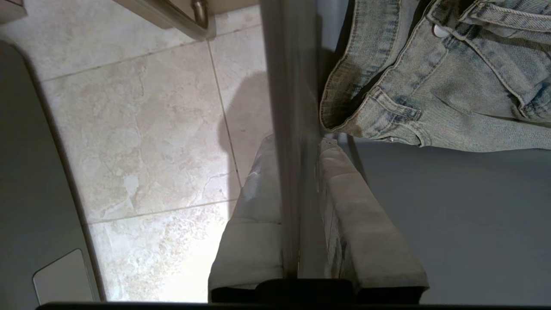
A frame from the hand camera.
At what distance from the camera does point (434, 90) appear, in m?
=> Looks like 0.233m.
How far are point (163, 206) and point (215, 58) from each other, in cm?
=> It comes to 38.8cm.
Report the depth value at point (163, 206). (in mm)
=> Approximately 692mm.
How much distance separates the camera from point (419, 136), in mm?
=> It's roughly 251mm from the lens.
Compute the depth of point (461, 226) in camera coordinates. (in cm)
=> Close to 25.0cm.
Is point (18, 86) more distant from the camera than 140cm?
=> No
